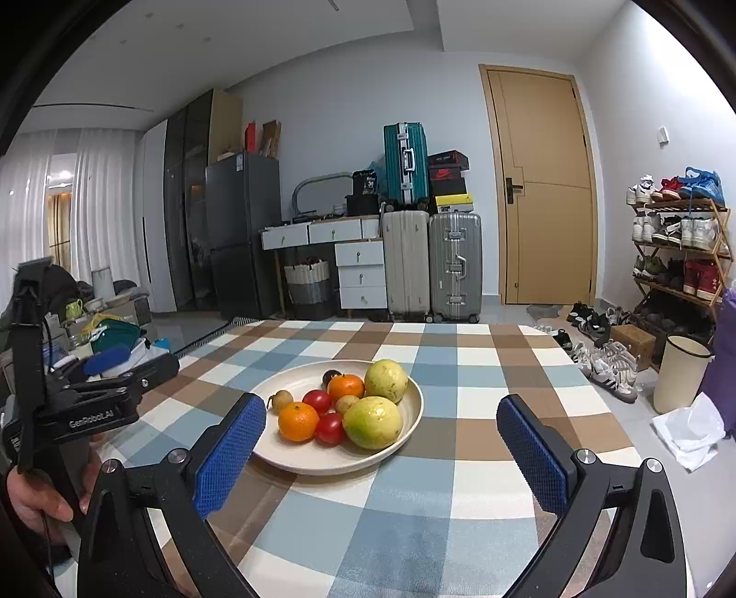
- Looking from the camera, how much further away is the point at <286, 129> than the point at <458, 219>? Reply in plain English.
- The depth of the point at <286, 129> exceeds that of the point at <458, 219> by 0.48 meters.
- What distance separates the cream plate at pixel <295, 456> from the camera? Reply in plain English.
- The cream plate at pixel <295, 456> lies at roughly 0.23 meters from the camera.
- Of the point at <539, 321> and the point at <316, 247>, which is a longer way from the camera? Reply in plain English.
- In this photo, of the point at <539, 321> and the point at <316, 247>, the more distant one is the point at <316, 247>.
- Estimate the distance from the camera to the point at <285, 114>. Reply in plain English.
- From the lens, the point at <285, 114> is about 2.08 meters away.
- Could you estimate how far the point at <335, 296> is from the camera? Reply in plain English.
- From where the picture was taken, the point at <335, 296> is about 2.16 meters away.
